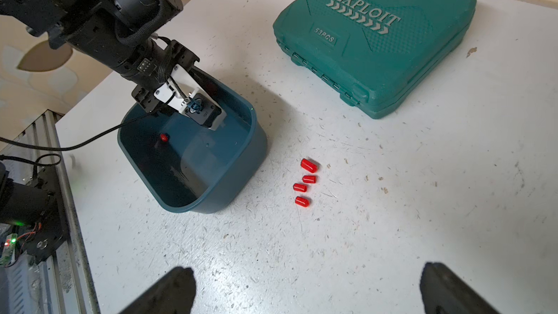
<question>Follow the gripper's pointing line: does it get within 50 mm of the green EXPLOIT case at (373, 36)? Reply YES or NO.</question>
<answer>NO.</answer>
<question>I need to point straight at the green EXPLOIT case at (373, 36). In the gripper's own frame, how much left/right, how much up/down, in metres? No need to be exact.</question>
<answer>Right by 0.09 m, up by 0.07 m.</answer>
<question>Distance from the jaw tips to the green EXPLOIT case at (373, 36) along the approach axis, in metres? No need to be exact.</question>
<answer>0.29 m.</answer>
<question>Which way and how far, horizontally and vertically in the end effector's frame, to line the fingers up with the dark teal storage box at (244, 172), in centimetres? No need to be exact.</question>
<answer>Left by 8 cm, down by 9 cm.</answer>
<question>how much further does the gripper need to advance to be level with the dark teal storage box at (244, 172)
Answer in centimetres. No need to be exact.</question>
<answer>21 cm.</answer>
